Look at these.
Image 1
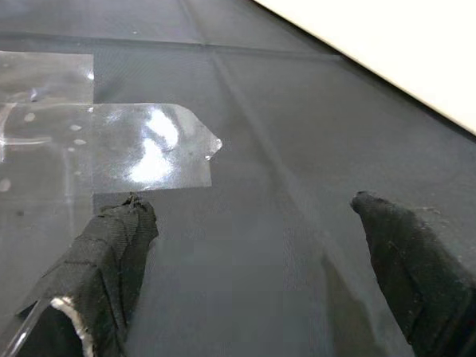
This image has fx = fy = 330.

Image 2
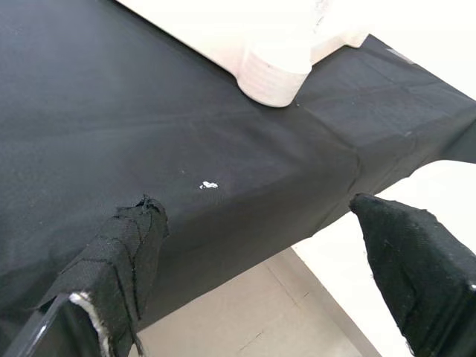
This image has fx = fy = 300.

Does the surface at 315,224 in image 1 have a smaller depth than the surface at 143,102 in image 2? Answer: yep
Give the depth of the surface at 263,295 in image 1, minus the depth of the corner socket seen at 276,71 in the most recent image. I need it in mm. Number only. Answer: -133
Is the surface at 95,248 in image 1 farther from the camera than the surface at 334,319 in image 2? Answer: nope
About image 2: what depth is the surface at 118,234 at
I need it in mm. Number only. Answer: 72
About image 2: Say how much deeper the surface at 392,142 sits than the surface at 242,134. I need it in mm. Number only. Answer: 95
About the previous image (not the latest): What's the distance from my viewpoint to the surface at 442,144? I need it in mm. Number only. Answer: 222
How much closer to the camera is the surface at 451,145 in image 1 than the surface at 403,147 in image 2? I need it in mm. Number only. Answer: 125
